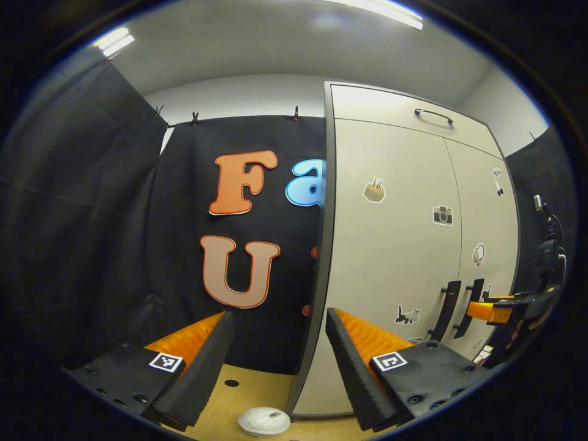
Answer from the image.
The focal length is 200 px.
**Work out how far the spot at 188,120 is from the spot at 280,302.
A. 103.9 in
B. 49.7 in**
B

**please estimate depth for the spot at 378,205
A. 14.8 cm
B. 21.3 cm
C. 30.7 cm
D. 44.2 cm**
C

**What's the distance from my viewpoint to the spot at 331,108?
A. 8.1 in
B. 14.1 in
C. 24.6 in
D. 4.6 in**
B

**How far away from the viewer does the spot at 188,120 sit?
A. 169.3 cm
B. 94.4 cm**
B

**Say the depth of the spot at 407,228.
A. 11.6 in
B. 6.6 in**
A

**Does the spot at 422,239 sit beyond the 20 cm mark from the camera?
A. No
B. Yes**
B

